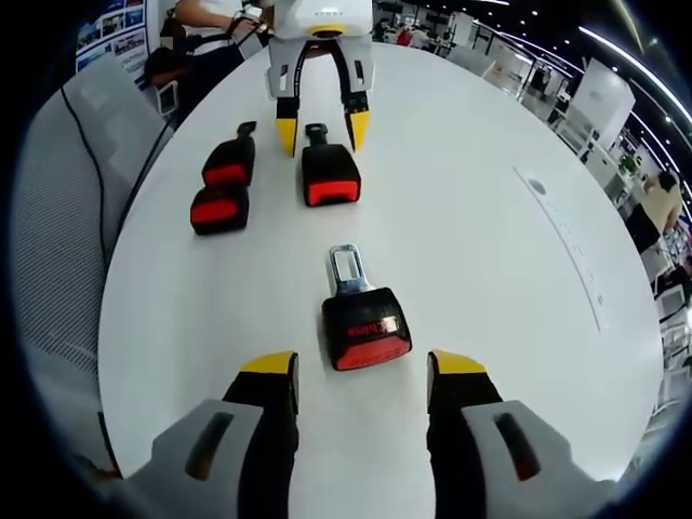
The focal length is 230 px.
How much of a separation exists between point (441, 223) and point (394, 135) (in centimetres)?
16.0

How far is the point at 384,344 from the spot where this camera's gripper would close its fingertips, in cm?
1.8

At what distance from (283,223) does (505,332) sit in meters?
0.220

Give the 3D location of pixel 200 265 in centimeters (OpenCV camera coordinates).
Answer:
(-13.0, 0.5, 16.4)

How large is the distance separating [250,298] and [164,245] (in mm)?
116

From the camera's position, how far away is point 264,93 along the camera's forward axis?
1.197ft

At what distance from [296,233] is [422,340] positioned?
0.434 feet

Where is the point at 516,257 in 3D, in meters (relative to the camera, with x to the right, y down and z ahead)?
(0.181, -0.001, 0.210)

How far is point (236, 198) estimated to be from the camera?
17.0 cm

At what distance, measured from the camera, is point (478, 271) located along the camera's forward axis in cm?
19.3

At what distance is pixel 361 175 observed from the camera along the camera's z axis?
0.238 metres

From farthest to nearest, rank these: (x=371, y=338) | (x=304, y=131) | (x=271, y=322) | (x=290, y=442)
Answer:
(x=304, y=131) > (x=271, y=322) > (x=371, y=338) > (x=290, y=442)

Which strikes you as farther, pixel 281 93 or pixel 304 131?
pixel 304 131

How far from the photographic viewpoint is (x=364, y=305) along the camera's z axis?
13.6 cm

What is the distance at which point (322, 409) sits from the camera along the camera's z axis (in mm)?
125

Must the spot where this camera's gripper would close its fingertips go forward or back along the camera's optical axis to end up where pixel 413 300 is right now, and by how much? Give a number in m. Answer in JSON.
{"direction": "forward", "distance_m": 0.046}

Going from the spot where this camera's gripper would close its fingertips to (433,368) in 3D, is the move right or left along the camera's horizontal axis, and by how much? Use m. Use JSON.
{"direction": "right", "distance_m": 0.030}

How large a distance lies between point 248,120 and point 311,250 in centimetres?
27.9

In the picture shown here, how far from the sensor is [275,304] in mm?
157

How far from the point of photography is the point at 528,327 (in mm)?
169

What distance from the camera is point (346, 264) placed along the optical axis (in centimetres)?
18.0

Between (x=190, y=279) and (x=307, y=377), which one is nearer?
(x=307, y=377)

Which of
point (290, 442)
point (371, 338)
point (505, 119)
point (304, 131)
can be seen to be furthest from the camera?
point (505, 119)

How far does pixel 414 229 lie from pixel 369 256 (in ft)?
0.180

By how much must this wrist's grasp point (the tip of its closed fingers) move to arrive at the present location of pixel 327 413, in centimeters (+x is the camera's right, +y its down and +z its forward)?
(-2.1, 3.8, -0.2)

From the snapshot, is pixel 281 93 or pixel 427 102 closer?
pixel 281 93

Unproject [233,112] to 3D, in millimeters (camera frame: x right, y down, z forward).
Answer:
(-218, -264, 312)
